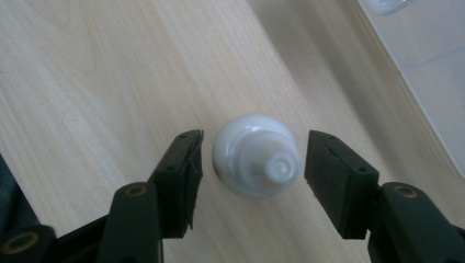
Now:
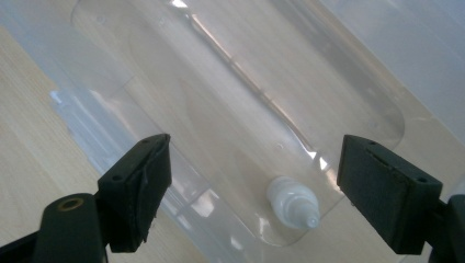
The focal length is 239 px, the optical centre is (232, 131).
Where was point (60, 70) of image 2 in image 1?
out of view
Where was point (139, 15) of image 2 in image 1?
out of view
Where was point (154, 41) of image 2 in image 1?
out of view
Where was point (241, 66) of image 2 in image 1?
out of view
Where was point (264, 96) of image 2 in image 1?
out of view
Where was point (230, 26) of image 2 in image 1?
out of view
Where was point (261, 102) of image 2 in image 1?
out of view
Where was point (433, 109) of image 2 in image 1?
out of view
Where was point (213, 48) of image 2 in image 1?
out of view
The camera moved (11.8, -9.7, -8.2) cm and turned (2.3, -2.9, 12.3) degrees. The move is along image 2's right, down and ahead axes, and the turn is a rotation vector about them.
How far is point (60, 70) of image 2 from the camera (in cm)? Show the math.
Match in image 1: out of view, so can't triangulate
Depth by eye ~ 22.5 cm
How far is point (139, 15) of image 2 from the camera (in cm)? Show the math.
Match in image 1: out of view, so can't triangulate
Depth by eye ~ 22.8 cm
